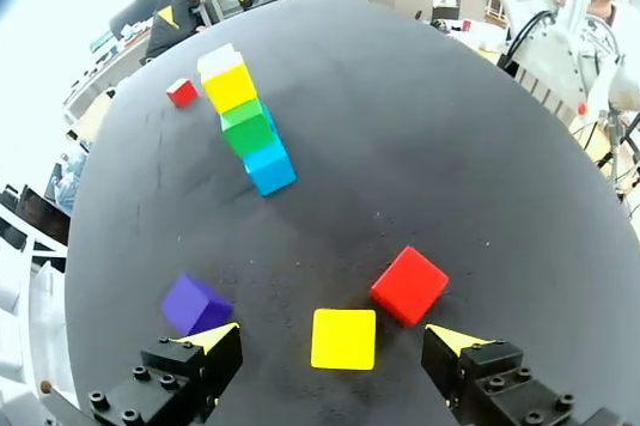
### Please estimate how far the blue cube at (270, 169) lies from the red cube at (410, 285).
12.0 centimetres

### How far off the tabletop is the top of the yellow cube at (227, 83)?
9.1 centimetres

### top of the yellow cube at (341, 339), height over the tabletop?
2.8 centimetres

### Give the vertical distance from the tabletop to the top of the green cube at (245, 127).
6.1 centimetres

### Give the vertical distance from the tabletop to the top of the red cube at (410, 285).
2.8 centimetres

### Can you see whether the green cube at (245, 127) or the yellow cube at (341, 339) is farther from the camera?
the green cube

